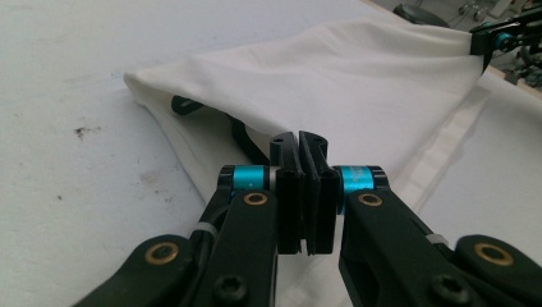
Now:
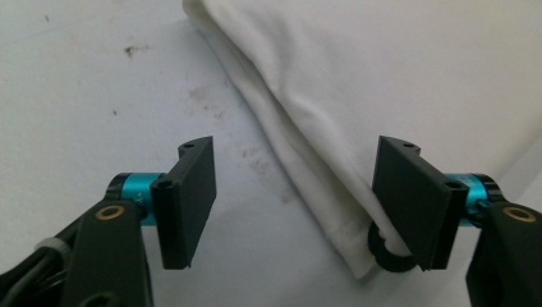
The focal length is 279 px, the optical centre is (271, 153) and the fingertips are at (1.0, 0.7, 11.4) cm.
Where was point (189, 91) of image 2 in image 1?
[141, 175]
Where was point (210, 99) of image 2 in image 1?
[161, 182]
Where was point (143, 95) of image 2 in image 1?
[92, 178]
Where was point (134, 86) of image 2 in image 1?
[83, 169]
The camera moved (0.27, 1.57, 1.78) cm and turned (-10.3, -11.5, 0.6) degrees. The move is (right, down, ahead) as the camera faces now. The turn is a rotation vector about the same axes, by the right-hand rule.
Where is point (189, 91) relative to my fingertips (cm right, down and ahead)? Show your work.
Match in image 1: (141, 175)
Lens distortion: small
With the camera's turn undone = (141, 175) rotated by (10.3, 11.5, -0.6) degrees = (204, 126)
Disparity in y = 126 − 91 = 35 px
Pixels from centre = 126 − 153 = -27 px
Depth = (focal length × move down − pixels from centre × move ahead) ÷ disparity = (279 × 1.57 − (-27) × 1.78) ÷ 35 = (438.03 − (-48.06)) ÷ 35 = 486.09 ÷ 35 = 13.9 cm
Right of the camera = (x − centre x) × depth ÷ focal length = (189 − 271) × 13.9 ÷ 279 = -4.1 cm
Down from the camera = (y − centre y) × depth ÷ focal length = (91 − 153) × 13.9 ÷ 279 = -3.1 cm
Offset = (right, down, depth) − fingertips = (-4.1, -3.1, 13.9) − (1.0, 0.7, 11.4) = (-5.1, -3.8, 2.5) cm
Between the fingers? no
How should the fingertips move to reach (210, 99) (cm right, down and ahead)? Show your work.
Match in image 1: (161, 182)
Lens distortion: small
With the camera's turn undone = (161, 182) rotated by (10.3, 11.5, -0.6) degrees = (222, 132)
Disparity in y = 132 − 99 = 33 px
Pixels from centre = 132 − 153 = -21 px
Depth = (focal length × move down − pixels from centre × move ahead) ÷ disparity = (279 × 1.57 − (-21) × 1.78) ÷ 33 = (438.03 − (-37.38)) ÷ 33 = 475.41 ÷ 33 = 14.4 cm
Right of the camera = (x − centre x) × depth ÷ focal length = (210 − 271) × 14.4 ÷ 279 = -3.1 cm
Down from the camera = (y − centre y) × depth ÷ focal length = (99 − 153) × 14.4 ÷ 279 = -2.8 cm
Offset = (right, down, depth) − fingertips = (-3.1, -2.8, 14.4) − (1.0, 0.7, 11.4) = (-4.1, -3.5, 3.0) cm
Between the fingers? no
